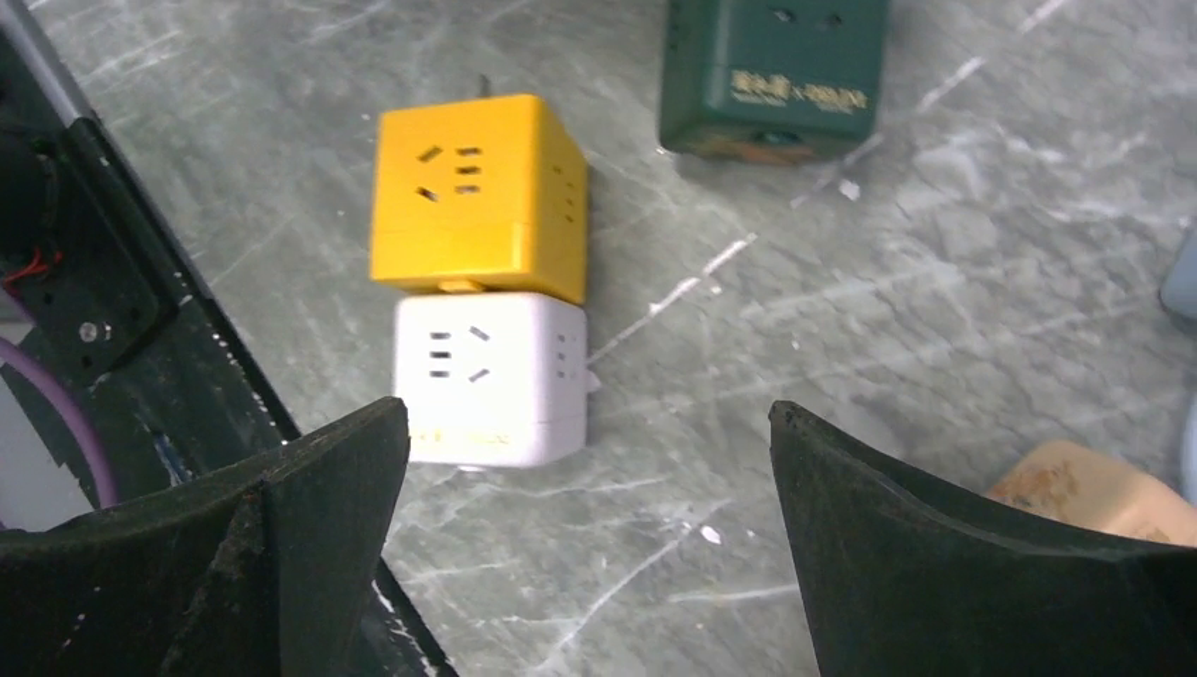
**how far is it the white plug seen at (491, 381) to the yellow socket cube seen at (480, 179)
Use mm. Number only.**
65

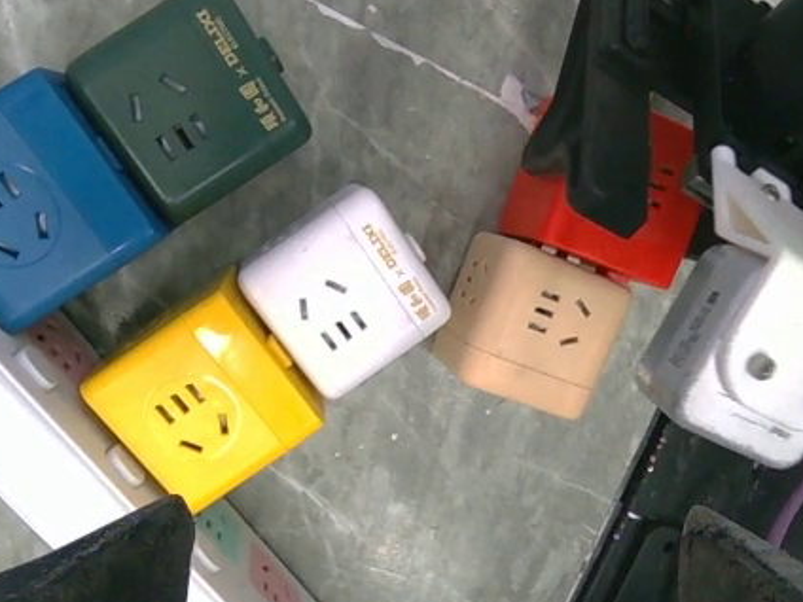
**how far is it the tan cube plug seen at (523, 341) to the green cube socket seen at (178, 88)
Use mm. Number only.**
145

